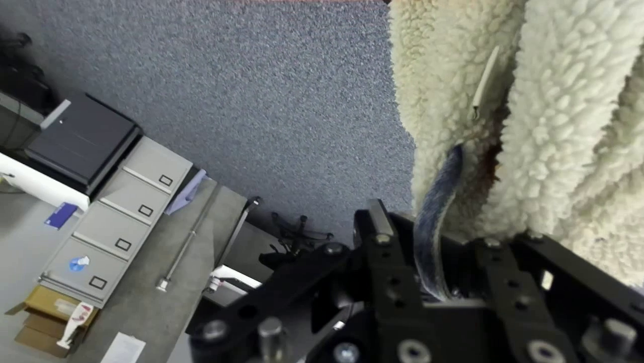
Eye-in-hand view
Question: What's the distance to point (136, 319) from the camera position? Round it.
Answer: 2.7 meters

Question: If I'm looking through this camera, how far away is point (270, 124)? Round it.
Answer: 2.3 meters

Question: how far away is point (153, 76) from point (67, 335)
Round it.
Answer: 1.9 meters

Question: Range to point (67, 335)? Round it.
Answer: 2.4 meters

Question: Quick one: depth of point (87, 258)? Round it.
Answer: 2.5 meters

Question: does point (153, 76) exceed 1 meter in distance from the camera
(Y/N)
Answer: Y

